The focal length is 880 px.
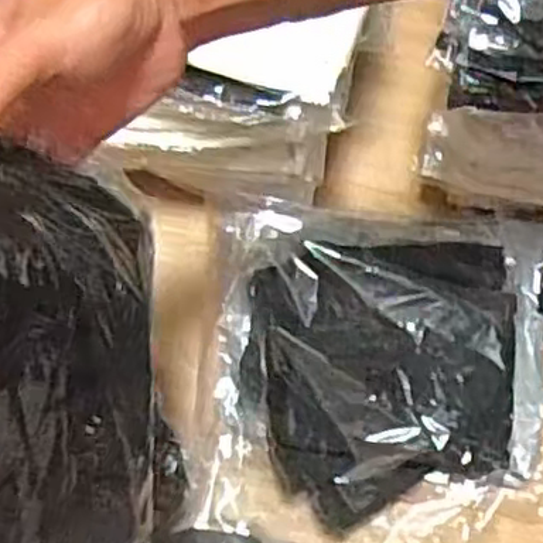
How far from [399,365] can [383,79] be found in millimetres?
262

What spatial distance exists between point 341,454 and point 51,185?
0.307 metres

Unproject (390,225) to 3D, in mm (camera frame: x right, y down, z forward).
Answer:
(93, -36, 681)

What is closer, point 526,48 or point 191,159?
point 526,48

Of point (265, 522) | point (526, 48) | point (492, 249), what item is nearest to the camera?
point (526, 48)

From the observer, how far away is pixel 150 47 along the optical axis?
37.7 centimetres

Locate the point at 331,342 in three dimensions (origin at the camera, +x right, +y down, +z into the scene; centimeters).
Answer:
(4.2, 5.0, 61.6)

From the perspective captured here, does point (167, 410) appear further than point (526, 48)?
Yes

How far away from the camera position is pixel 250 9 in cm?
38.6

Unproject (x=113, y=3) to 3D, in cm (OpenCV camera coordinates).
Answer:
(-6.4, -10.8, 35.3)

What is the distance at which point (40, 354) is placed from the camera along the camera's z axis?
0.366 m

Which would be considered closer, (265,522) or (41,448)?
(41,448)

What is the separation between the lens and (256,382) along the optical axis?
0.624 m

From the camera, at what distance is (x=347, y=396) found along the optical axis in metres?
0.606

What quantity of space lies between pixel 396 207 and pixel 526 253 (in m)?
0.115

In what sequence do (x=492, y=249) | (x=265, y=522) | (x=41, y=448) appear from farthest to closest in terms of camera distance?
(x=492, y=249) → (x=265, y=522) → (x=41, y=448)

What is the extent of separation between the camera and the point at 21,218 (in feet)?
1.188

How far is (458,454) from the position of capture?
1.960 feet

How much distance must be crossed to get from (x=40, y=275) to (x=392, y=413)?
313mm

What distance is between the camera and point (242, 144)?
61.5 centimetres

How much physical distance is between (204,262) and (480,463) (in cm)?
25.9

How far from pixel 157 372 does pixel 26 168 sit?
0.310 meters

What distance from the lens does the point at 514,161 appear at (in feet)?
2.132
